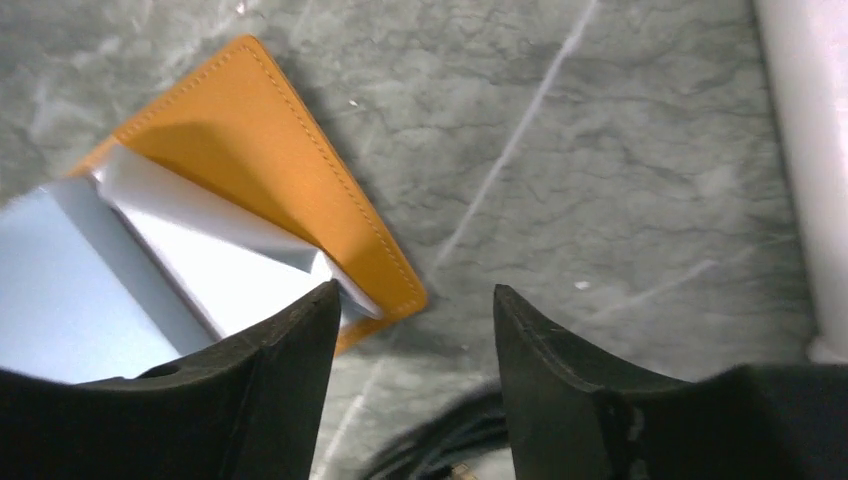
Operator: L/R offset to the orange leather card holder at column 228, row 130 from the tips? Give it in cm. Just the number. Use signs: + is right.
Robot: -6.1
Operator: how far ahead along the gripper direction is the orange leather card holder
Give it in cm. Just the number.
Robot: 3.7
